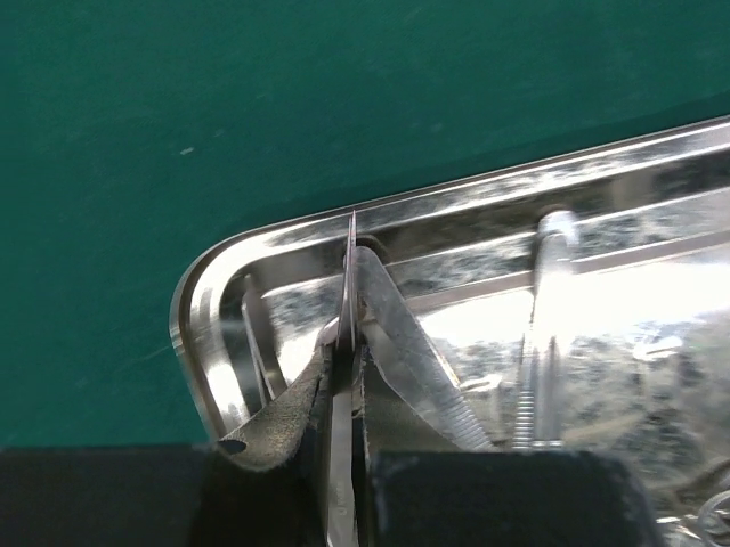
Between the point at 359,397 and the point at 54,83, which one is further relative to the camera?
the point at 54,83

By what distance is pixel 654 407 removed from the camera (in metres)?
0.15

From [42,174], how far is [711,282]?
0.21 meters

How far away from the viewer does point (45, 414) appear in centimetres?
16.7

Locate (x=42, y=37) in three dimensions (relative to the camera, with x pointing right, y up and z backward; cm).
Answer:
(-9.7, 7.1, -13.0)

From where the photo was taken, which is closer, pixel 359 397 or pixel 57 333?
pixel 359 397

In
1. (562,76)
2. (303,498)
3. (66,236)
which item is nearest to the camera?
(303,498)

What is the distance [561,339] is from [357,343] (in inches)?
2.64

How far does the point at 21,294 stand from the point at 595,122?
0.644 ft

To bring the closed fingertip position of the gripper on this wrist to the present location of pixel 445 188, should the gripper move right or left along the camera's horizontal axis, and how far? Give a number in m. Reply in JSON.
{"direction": "right", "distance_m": 0.030}

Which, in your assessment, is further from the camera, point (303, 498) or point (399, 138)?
point (399, 138)

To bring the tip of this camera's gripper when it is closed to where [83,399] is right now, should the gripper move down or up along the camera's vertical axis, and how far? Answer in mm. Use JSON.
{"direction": "down", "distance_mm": 21}

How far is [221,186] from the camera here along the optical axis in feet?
0.46

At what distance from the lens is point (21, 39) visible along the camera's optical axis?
0.13m

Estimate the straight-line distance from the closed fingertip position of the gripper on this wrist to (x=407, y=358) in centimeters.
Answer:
2.0

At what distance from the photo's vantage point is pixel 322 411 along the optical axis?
0.09 m

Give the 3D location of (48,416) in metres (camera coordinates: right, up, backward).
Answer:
(-0.123, -0.053, -0.167)

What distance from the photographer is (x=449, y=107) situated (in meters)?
0.13

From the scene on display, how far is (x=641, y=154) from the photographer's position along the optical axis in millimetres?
126

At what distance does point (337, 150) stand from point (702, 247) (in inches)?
4.55

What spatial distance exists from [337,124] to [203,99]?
0.04 meters

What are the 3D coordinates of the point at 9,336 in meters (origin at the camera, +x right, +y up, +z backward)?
(-0.131, -0.022, -0.159)

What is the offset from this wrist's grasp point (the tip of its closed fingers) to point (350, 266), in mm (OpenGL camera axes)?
(1, 28, 7)

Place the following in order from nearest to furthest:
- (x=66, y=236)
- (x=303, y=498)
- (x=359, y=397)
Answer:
(x=303, y=498)
(x=359, y=397)
(x=66, y=236)

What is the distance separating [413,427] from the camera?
0.08m

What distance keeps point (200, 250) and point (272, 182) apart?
3.3 centimetres

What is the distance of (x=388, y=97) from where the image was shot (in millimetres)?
129
